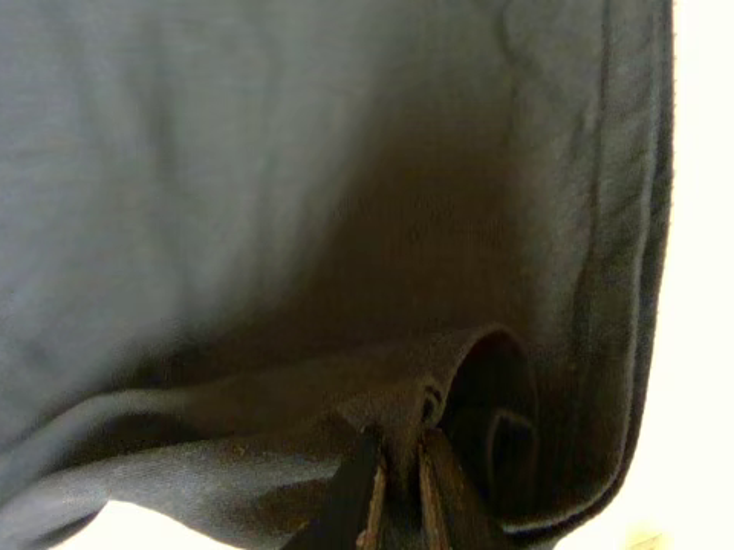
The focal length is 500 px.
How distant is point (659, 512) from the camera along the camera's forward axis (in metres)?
0.319

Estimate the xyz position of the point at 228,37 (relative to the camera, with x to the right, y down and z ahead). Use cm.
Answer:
(-6.9, -12.0, 25.4)

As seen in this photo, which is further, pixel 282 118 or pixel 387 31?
pixel 282 118

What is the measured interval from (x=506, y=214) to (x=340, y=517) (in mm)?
202

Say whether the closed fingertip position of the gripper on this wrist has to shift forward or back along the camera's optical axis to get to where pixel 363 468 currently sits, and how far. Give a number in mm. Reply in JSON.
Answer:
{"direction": "back", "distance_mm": 21}

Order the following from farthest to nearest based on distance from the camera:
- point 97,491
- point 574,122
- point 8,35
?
point 97,491
point 8,35
point 574,122

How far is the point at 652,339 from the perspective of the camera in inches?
10.30

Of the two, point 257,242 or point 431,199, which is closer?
point 431,199

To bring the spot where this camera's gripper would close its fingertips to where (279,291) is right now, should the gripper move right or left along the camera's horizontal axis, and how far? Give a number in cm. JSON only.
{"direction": "left", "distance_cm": 5.4}

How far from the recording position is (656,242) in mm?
246

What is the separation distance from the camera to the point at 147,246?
0.942 feet

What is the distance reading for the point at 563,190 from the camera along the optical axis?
23.5 centimetres

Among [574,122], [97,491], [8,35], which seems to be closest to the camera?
[574,122]

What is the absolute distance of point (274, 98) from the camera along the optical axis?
0.260m

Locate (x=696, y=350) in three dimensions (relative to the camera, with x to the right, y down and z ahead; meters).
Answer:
(0.192, 0.044, 0.275)

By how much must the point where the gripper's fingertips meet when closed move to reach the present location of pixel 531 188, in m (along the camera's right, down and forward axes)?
(0.074, -0.077, 0.142)

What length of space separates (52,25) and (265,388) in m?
0.210

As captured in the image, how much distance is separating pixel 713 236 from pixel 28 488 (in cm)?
41.8

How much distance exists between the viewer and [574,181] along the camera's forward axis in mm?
235

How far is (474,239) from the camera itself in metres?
0.246

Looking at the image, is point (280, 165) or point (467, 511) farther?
point (280, 165)

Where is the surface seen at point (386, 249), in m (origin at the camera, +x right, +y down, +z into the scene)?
(0.010, -0.013, 0.256)

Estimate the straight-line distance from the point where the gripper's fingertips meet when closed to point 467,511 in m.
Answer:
0.035

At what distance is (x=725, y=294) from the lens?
262 mm

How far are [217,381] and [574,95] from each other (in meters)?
0.239

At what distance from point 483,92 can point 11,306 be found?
29.0 cm

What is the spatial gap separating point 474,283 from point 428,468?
0.601 ft
